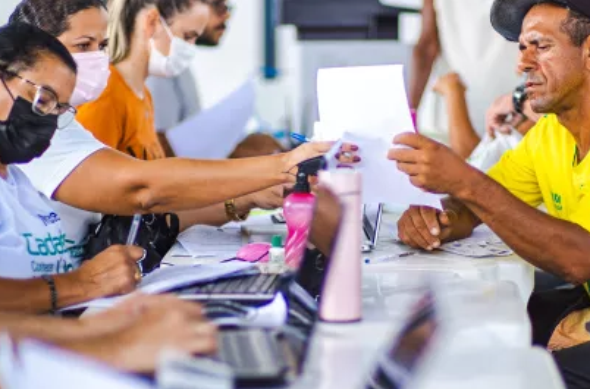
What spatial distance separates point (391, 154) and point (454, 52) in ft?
8.89

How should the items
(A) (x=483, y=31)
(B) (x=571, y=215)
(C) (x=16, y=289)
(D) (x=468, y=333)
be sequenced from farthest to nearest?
(A) (x=483, y=31) → (B) (x=571, y=215) → (C) (x=16, y=289) → (D) (x=468, y=333)

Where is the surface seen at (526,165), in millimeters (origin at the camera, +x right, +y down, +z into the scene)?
(589, -75, 2881)

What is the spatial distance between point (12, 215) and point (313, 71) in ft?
7.19

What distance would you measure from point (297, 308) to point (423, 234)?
0.86m

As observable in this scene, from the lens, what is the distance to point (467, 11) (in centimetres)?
488

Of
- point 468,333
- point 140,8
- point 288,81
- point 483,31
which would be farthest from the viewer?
point 288,81

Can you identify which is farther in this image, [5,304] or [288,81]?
[288,81]

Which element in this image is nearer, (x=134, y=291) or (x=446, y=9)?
(x=134, y=291)

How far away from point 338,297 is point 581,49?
111 centimetres

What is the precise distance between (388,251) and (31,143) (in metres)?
0.87

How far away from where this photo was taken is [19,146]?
2.23 meters

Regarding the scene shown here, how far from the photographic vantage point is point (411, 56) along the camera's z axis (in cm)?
469

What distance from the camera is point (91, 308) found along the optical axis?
1.98 m

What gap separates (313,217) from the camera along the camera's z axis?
6.64ft

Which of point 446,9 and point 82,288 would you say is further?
point 446,9

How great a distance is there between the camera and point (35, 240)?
2323 mm

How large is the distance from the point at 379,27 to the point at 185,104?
0.87m

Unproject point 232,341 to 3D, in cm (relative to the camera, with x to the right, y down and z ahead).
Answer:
(-9, 21, 161)

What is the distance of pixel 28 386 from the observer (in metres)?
0.99

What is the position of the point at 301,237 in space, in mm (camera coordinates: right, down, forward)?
(13, 83, 2219)

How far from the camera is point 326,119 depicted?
7.80 ft

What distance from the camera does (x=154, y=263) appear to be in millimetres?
2586
